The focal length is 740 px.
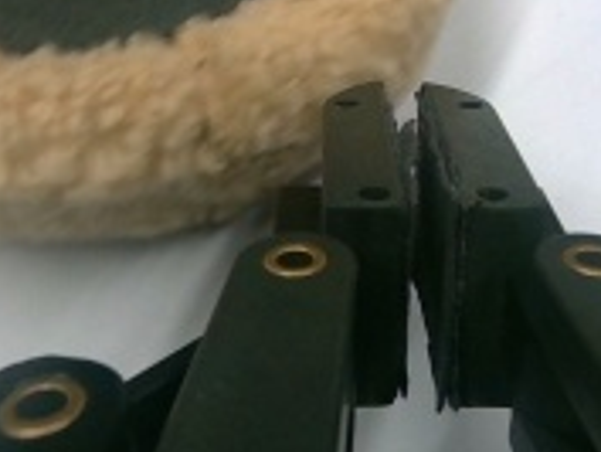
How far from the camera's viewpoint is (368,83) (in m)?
0.107

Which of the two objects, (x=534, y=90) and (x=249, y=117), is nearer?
(x=249, y=117)

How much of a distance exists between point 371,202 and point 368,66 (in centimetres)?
3.4

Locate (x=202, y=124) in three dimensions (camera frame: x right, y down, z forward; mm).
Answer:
(-15, -16, 112)

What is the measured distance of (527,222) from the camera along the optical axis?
7.8 cm

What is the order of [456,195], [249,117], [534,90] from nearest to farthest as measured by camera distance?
1. [456,195]
2. [249,117]
3. [534,90]

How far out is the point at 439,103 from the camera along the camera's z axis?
10.0 centimetres

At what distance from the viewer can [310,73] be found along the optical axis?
104 millimetres

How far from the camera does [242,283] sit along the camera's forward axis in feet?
0.238

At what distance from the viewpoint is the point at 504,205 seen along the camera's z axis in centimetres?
7.7

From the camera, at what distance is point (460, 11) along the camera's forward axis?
14.1 cm

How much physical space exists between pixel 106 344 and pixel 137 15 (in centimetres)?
5.2

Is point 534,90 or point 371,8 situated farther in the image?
point 534,90

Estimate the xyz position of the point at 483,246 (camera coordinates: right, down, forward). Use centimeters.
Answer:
(2.0, 0.2, 7.8)

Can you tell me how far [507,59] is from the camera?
0.136 m

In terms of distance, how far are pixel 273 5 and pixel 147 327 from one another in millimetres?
52

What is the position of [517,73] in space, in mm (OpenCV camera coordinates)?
(41, -29, 134)

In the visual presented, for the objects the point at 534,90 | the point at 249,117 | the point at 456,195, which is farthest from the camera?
the point at 534,90

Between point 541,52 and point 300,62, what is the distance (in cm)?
5.8

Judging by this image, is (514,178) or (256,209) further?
(256,209)

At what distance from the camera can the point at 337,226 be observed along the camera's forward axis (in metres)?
0.080

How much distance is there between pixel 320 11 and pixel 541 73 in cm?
5.1
